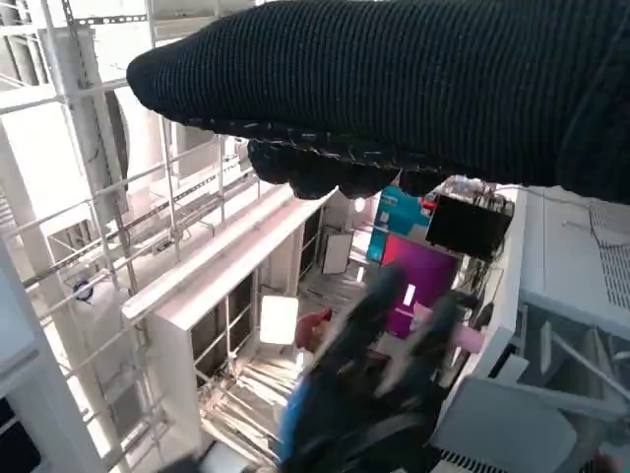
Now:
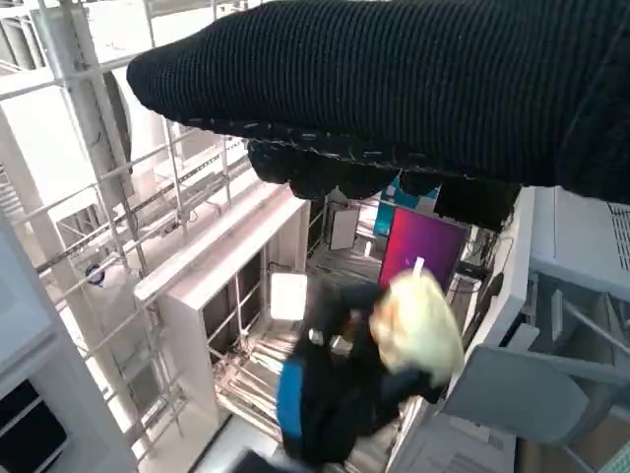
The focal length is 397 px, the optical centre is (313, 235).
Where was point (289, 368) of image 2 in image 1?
moved
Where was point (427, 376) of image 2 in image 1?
moved
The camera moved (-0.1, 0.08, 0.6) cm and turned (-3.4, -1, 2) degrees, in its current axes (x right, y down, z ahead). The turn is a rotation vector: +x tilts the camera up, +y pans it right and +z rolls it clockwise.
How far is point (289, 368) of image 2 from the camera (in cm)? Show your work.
Same point in image 1: it moved, so can't triangulate
Estimated depth ≈ 25.8 cm
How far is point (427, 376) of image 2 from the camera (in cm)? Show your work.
Same point in image 1: it moved, so can't triangulate
Estimated depth ≈ 23.7 cm
